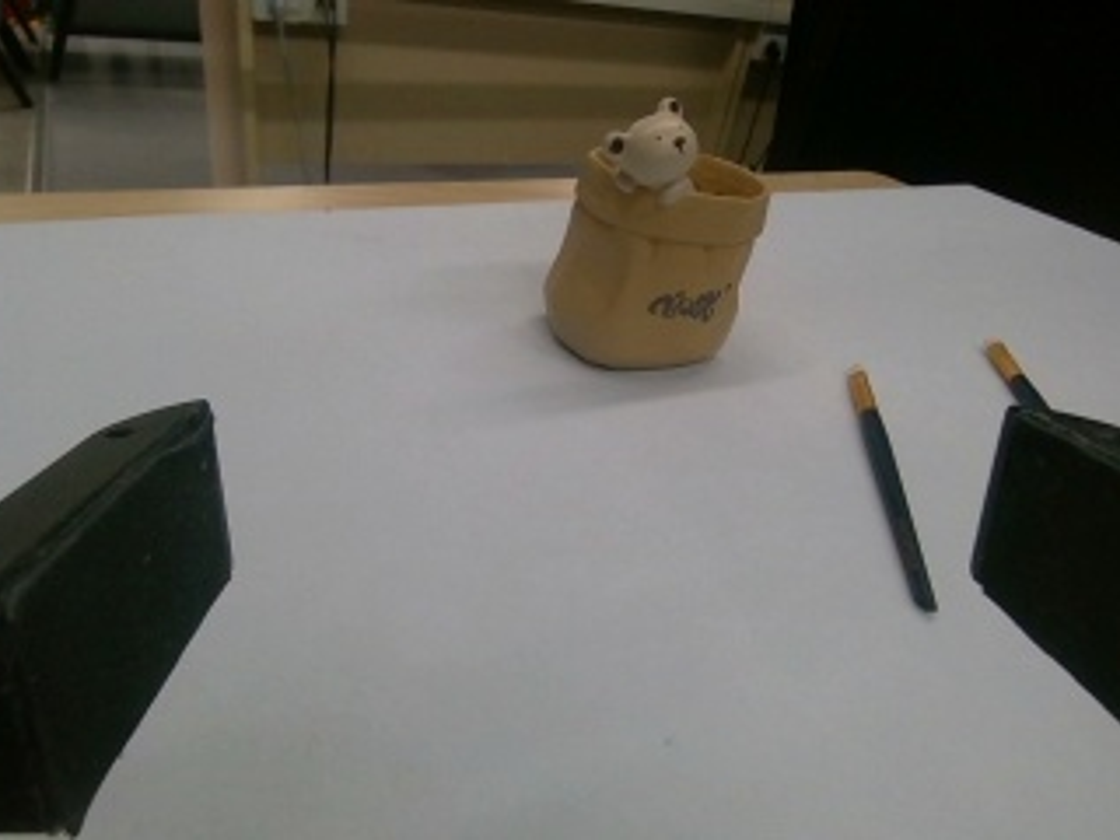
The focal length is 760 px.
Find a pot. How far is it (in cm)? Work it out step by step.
Position in the image: (652, 264)
Opposite edges: (618, 369), (694, 132)
Apparent size = √((694 - 618)² + (369 - 132)²) = 249 px
Actual size ≈ 9.5 cm
Distance = focal length · actual size / apparent size = 760 · 9.5 / 249 = 29.0 cm
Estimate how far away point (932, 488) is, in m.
0.284
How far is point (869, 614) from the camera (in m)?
0.224
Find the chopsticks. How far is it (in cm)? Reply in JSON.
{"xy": [894, 488], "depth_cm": 27.1}
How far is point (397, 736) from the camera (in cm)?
17.0
